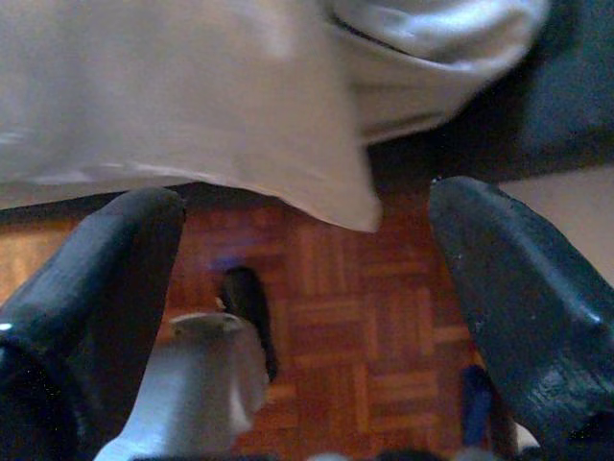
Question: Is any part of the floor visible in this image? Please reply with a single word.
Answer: Yes

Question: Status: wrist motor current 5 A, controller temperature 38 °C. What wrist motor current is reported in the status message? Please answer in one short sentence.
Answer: The reported wrist motor current is 5 A.

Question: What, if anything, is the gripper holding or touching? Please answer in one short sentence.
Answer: The gripper does not appear to be holding anything between its fingers.

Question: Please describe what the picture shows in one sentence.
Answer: The picture shows two dark gripper fingers above a reddish-brown parquet floor, with pale fabric draped across the top and a whitish object near a dark item at the lower left.

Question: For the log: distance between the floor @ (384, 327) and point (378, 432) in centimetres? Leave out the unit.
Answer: 19.8

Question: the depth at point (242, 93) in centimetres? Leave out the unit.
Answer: 15.8

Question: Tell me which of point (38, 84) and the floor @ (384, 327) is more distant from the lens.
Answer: floor @ (384, 327)

